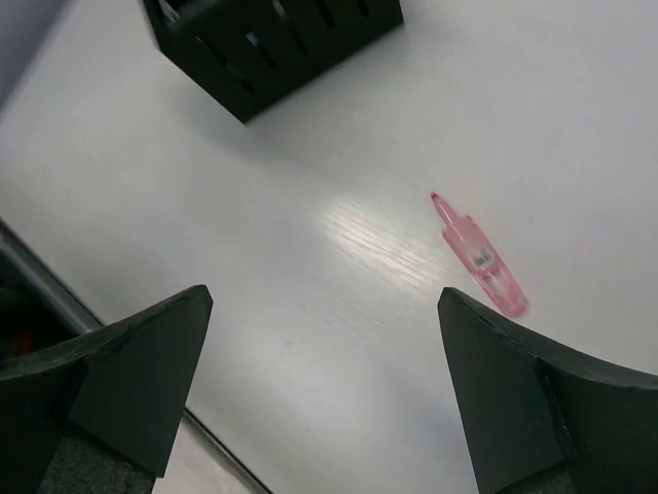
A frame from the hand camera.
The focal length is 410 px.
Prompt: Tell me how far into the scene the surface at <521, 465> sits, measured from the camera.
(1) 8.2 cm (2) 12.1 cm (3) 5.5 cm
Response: 1

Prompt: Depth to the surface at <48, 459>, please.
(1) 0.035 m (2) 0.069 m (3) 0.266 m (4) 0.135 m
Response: 2

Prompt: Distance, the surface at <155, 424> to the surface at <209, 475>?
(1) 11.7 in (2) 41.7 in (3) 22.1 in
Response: 1

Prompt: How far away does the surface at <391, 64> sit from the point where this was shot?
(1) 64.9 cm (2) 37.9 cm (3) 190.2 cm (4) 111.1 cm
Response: 2

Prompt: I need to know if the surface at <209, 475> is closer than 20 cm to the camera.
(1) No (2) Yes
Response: 1

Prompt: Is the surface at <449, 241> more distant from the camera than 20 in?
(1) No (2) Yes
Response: 1

